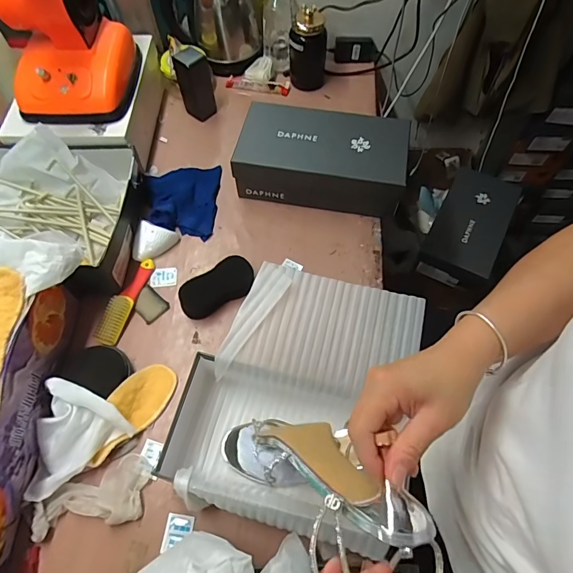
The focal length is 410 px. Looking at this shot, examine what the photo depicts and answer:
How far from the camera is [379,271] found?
706mm

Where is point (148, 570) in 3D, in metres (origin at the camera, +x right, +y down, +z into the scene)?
(-0.153, 0.313, 0.451)

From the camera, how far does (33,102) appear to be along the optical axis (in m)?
0.690

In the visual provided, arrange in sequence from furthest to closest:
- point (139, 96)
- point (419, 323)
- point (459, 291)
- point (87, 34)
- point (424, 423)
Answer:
point (459, 291) → point (139, 96) → point (87, 34) → point (419, 323) → point (424, 423)

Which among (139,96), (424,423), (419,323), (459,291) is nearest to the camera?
(424,423)

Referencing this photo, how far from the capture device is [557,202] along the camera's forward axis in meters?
1.398

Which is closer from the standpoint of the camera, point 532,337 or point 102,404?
point 532,337

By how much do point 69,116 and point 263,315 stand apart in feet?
1.638

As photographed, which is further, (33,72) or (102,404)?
(33,72)

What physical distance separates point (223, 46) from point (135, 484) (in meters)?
0.871

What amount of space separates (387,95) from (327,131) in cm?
41.7

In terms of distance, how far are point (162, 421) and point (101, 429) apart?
8.1 cm

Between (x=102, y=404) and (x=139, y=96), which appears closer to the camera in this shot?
(x=102, y=404)

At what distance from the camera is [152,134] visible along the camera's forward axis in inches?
32.59

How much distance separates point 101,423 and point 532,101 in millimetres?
1164

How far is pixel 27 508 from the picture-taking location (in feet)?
1.759

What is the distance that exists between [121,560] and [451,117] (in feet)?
3.914

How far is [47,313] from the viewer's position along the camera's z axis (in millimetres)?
577

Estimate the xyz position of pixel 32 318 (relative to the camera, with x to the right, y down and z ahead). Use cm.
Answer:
(-33.6, 4.3, 54.0)

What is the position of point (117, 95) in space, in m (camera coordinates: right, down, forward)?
(-0.300, -0.338, 0.724)

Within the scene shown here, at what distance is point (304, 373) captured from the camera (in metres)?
0.528

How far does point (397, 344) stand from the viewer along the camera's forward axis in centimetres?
53.4

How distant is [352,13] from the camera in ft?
2.842
